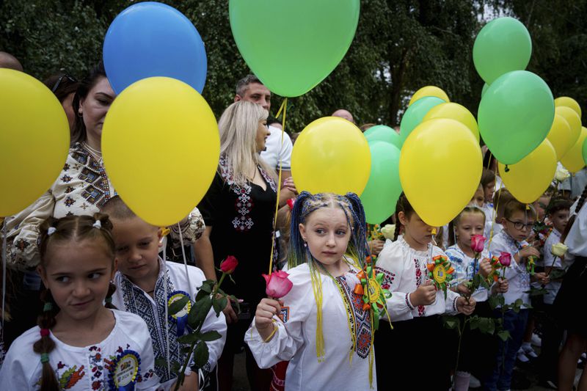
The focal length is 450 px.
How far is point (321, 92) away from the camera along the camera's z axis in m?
8.39

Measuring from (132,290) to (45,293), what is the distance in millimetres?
344

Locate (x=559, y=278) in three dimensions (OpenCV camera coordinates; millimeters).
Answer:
(2277, 710, 3855)

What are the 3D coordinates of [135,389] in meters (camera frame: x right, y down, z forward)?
(-0.60, 0.74, 1.71)

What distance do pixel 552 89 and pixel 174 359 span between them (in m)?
15.4

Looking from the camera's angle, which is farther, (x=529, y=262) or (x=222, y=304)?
(x=529, y=262)

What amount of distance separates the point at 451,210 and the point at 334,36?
3.87 feet

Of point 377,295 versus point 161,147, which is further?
point 377,295

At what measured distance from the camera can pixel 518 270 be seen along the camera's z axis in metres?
3.58

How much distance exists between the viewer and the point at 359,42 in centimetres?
931

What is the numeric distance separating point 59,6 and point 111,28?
19.5ft

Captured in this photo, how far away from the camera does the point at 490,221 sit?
4188mm

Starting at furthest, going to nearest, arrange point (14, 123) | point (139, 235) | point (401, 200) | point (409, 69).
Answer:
point (409, 69), point (401, 200), point (139, 235), point (14, 123)

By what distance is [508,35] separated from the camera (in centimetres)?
427

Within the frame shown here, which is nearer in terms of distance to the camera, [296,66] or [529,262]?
[296,66]

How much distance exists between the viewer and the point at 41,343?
1.52 meters

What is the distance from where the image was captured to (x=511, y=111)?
3102 mm

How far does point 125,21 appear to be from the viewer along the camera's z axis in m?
2.25

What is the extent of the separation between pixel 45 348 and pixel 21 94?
87 cm

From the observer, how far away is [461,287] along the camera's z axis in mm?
2855

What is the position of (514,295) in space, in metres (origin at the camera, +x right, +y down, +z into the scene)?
(1.75, 0.79, 3.56)

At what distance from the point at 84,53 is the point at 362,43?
5.29 meters

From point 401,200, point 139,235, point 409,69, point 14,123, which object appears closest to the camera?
point 14,123
